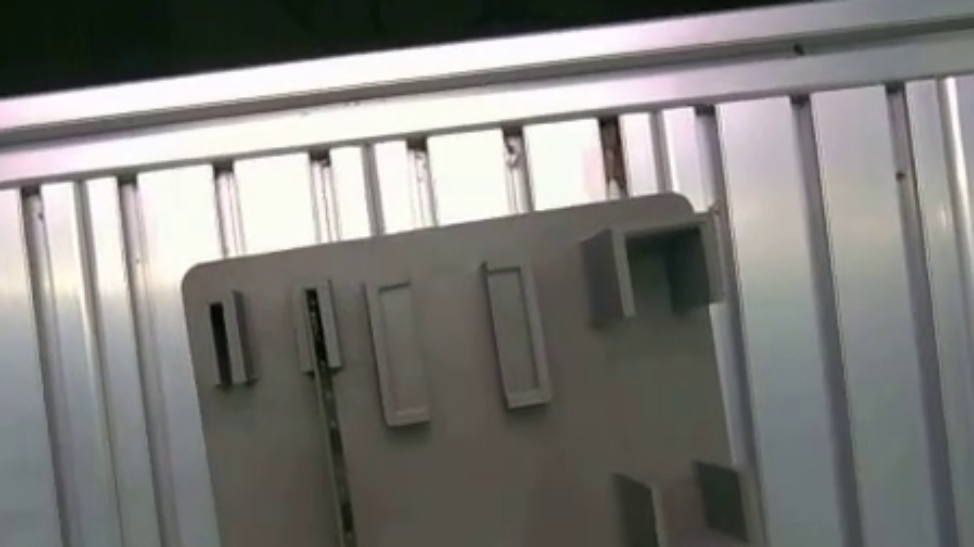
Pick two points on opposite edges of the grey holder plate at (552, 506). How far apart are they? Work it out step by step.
True size ~ 19.8 cm
Edges: (225, 543), (736, 472)
Size in pixels = sqrt((736 - 225)**2 + (543 - 472)**2) = 516 px
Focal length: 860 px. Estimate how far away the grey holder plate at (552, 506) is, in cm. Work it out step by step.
Distance from the camera = focal length * true size / size in pixels = 860 * 19.8 / 516 = 33.0 cm
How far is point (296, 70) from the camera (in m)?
0.35
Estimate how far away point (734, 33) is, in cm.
34.9
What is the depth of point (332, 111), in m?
0.35
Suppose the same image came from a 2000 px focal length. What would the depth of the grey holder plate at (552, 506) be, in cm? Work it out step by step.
Distance from the camera = focal length * true size / size in pixels = 2000 * 19.8 / 516 = 76.7 cm
